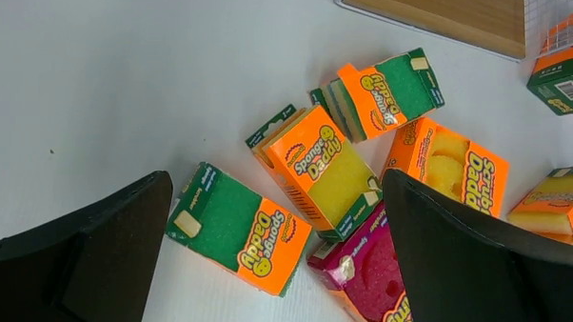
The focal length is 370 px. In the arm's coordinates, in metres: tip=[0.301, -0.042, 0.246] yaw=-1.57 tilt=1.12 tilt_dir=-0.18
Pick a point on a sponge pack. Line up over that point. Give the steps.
Sponge pack: pixel (221, 219)
Spot straight below the gripper: (208, 198)
Offset right in the image ≈ 0.012 m
Offset up in the image ≈ -0.018 m
Image right, in the arm's axes = (cos(yaw), sin(yaw)) = (cos(-1.57), sin(-1.57)) = (0.001, -1.000)
Image up, in the arm's axes = (-sin(yaw), cos(yaw)) = (1.000, 0.001)
Move = offset right × image right + offset up × image up = 0.012 × (0.001, -1.000) + (-0.018) × (1.000, 0.001) = (-0.018, -0.012) m
Target = tip + move = (0.301, -0.042) + (-0.018, -0.012) = (0.283, -0.054) m
Length of the move = √((-0.018)² + (-0.012)²) = 0.022 m
Lined up to begin with (within 0.02 m)? 0.022 ≥ 0.02, so no
